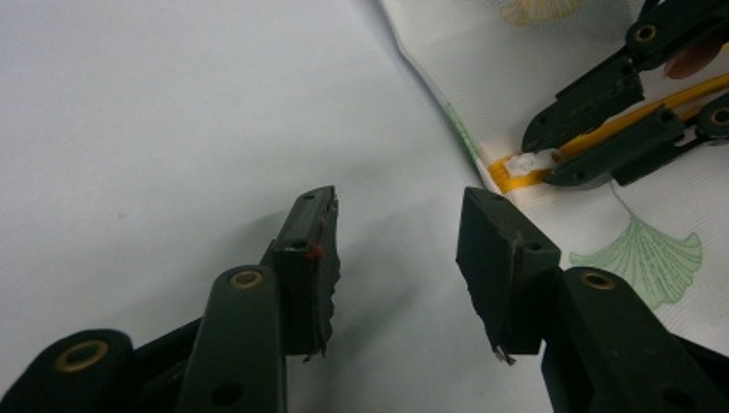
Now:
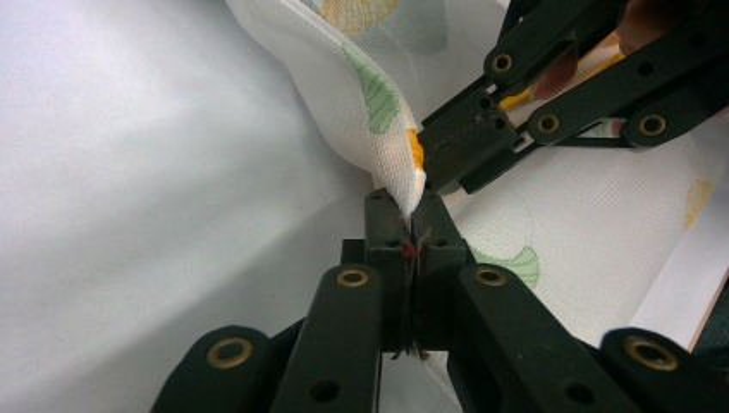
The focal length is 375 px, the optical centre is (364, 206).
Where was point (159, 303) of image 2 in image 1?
[389, 204]
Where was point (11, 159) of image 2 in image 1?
[294, 88]
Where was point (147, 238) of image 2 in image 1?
[380, 156]
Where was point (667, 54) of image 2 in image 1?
out of view
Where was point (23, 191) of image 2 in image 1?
[301, 111]
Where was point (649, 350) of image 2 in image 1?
on the gripper
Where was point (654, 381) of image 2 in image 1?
on the gripper
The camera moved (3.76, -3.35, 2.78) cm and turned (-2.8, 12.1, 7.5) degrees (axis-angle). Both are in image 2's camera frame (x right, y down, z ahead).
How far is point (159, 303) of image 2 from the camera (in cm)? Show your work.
In image 1: (389, 204)
Lens distortion: small
With the camera's turn undone = (389, 204) rotated by (2.8, -12.1, -7.5) degrees = (308, 187)
Parallax in x = 308 − 159 = 149 px
Pixels from centre = 308 − 364 = -56 px
Depth = (focal length × move right − pixels from centre × move ahead) / parallax = (375 × 3.76 − (-56) × 2.78) / 149 = (1410 − (-155.68)) / 149 = 1565.68 / 149 = 10.5 cm
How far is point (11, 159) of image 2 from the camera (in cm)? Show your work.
In image 1: (294, 88)
Lens distortion: small
With the camera's turn undone = (294, 88) rotated by (2.8, -12.1, -7.5) degrees = (188, 75)
Parallax in x = 188 − 11 = 177 px
Pixels from centre = 188 − 364 = -176 px
Depth = (focal length × move right − pixels from centre × move ahead) / parallax = (375 × 3.76 − (-176) × 2.78) / 177 = (1410 − (-489.28)) / 177 = 1899.28 / 177 = 10.7 cm
